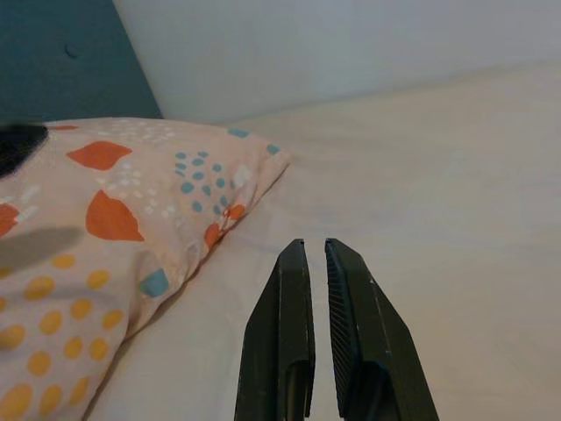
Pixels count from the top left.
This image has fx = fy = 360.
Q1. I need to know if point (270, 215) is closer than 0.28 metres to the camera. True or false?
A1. false

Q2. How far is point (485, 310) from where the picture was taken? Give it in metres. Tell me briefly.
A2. Somewhere near 0.248 metres.

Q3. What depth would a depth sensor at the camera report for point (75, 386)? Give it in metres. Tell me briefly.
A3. About 0.232 metres from the camera.

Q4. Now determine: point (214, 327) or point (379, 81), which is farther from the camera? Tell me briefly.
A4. Point (379, 81), I'd say.

